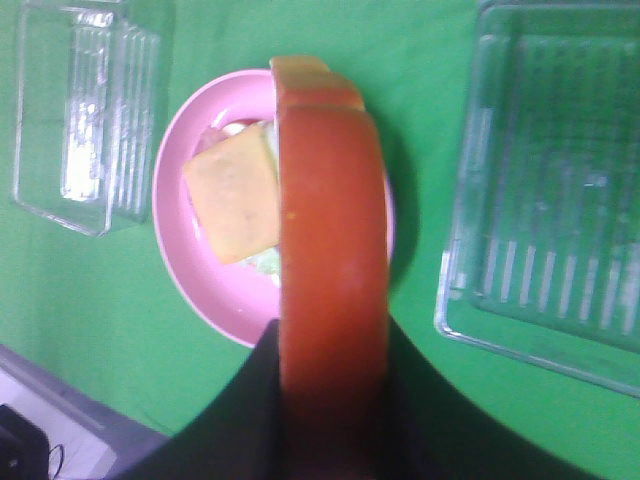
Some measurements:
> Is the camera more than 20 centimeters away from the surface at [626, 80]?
Yes.
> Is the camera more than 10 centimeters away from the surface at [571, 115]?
Yes.
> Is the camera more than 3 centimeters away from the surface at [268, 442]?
Yes.
